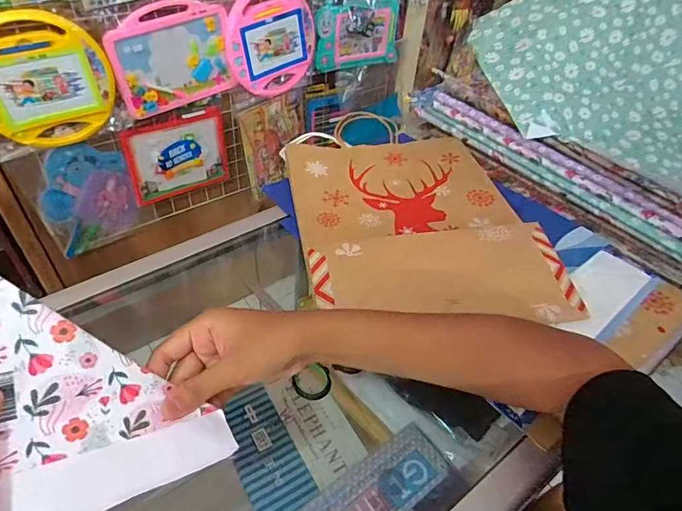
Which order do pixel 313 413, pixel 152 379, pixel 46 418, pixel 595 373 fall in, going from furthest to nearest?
1. pixel 313 413
2. pixel 595 373
3. pixel 152 379
4. pixel 46 418

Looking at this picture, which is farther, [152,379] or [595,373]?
[595,373]

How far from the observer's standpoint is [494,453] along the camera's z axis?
0.484 meters

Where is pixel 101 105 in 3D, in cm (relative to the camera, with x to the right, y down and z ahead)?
(-56.4, -35.4, 100.6)

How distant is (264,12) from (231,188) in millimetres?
540

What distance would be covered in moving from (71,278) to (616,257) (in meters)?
1.355

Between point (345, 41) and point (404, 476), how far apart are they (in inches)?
48.21

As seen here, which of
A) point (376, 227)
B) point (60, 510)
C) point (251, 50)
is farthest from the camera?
point (251, 50)

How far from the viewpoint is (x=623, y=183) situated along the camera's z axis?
498 mm

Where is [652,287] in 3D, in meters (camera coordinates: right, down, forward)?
(0.318, 0.033, 0.466)

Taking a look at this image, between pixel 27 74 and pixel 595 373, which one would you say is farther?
pixel 27 74

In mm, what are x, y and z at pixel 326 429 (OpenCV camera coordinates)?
(-19, 222, 561)

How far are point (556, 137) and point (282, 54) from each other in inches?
34.84

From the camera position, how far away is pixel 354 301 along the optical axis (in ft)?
1.379

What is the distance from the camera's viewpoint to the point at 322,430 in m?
0.560

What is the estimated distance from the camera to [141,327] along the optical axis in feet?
4.591

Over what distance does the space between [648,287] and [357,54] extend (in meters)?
1.137

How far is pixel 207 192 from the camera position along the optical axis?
139.7 cm

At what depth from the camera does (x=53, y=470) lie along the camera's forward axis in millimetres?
231

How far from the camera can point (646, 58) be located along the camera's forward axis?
591 millimetres

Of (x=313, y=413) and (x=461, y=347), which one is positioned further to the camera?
(x=313, y=413)

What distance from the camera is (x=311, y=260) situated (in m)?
0.437

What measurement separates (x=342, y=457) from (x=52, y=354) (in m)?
0.382
